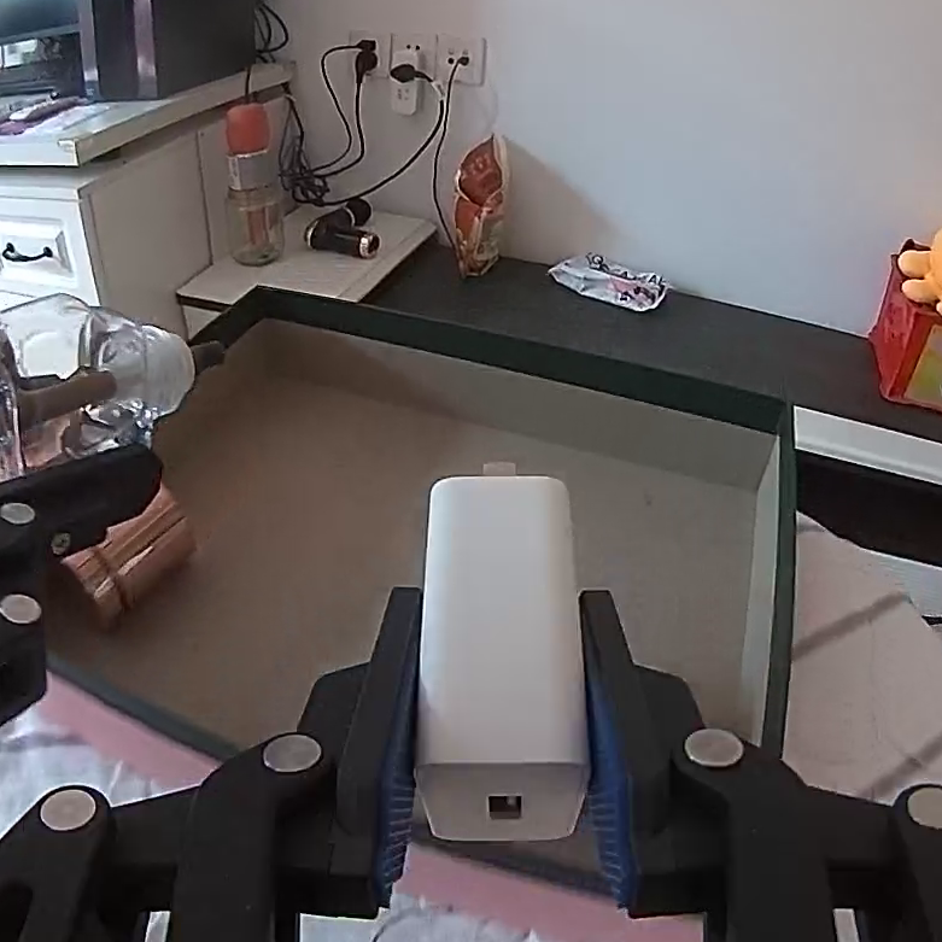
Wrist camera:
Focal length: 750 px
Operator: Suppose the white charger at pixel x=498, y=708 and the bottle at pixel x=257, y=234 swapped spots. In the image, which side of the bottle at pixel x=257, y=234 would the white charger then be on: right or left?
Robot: left
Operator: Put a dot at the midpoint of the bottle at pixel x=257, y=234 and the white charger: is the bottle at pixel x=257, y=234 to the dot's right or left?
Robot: left
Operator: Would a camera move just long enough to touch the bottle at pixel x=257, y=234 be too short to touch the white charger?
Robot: no
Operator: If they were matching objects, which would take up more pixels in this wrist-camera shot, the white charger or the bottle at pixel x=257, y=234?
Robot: the white charger
